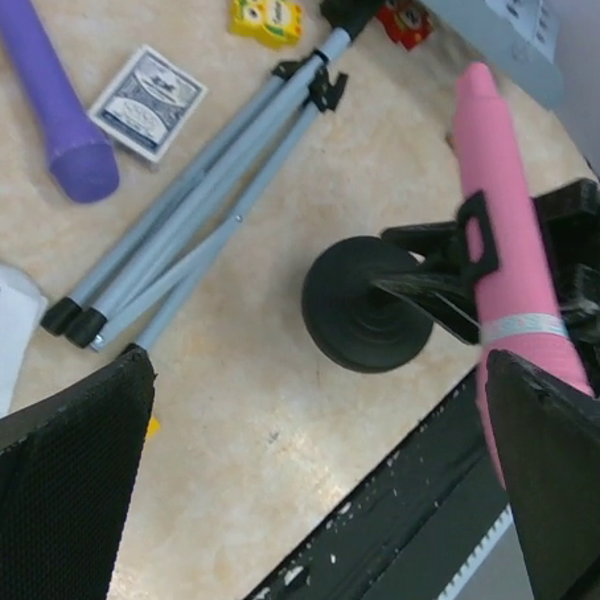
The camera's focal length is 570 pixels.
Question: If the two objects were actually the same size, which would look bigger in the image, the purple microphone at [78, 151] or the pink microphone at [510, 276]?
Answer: the pink microphone

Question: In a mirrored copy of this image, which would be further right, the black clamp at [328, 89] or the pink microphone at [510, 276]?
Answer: the black clamp

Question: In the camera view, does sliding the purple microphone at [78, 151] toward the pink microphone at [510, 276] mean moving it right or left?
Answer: right

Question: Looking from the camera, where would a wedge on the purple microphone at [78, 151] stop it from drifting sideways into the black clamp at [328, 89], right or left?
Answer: right

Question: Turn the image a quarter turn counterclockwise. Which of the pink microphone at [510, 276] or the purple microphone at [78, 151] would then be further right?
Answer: the pink microphone

